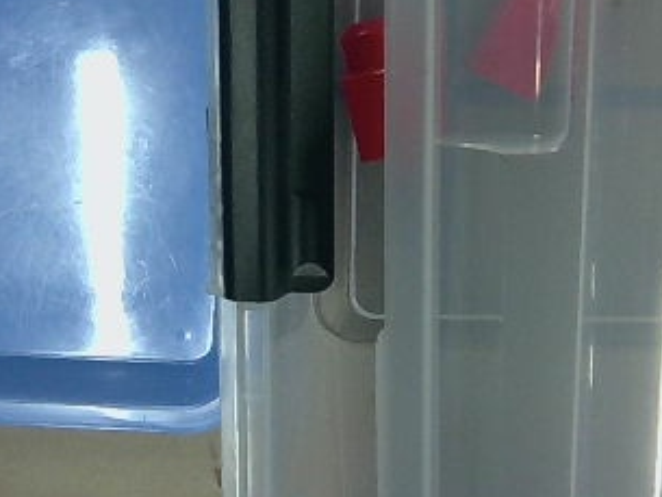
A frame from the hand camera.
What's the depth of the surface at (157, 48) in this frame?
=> Roughly 44.5 cm
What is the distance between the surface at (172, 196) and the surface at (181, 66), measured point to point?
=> Roughly 6.0 cm
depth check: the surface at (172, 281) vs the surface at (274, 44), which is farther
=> The surface at (172, 281)
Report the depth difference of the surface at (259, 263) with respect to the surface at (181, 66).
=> Roughly -15.3 cm
